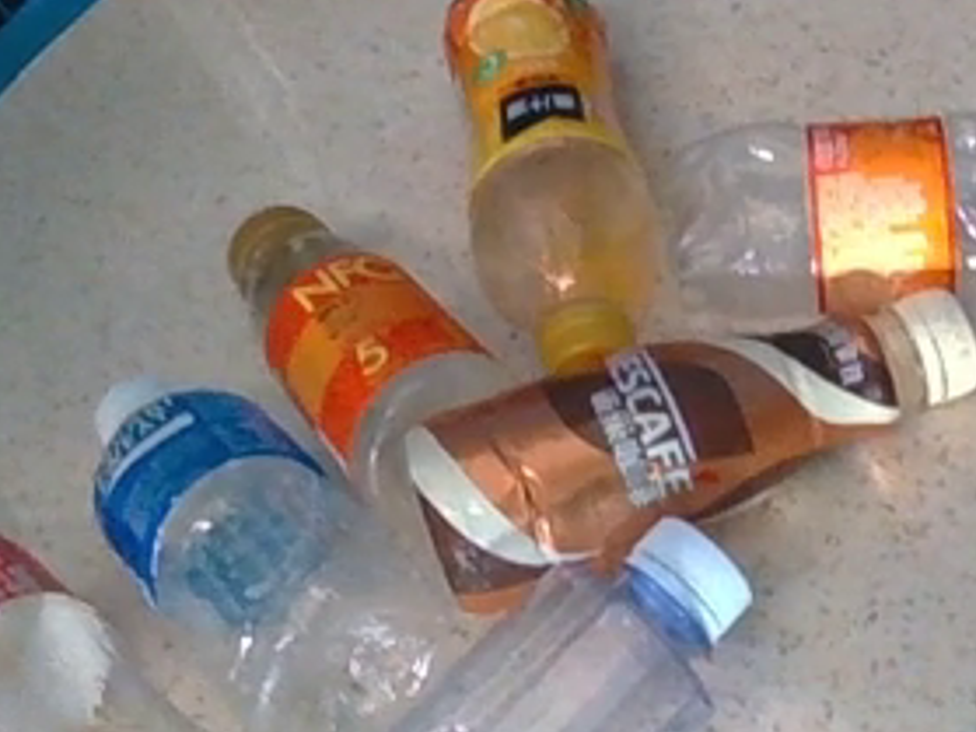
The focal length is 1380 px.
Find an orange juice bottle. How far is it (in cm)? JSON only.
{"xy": [561, 211], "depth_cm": 44.0}
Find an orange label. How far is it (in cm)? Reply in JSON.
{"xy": [879, 194], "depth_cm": 40.1}
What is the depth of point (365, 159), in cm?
59.1
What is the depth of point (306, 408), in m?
0.428
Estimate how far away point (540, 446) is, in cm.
36.6
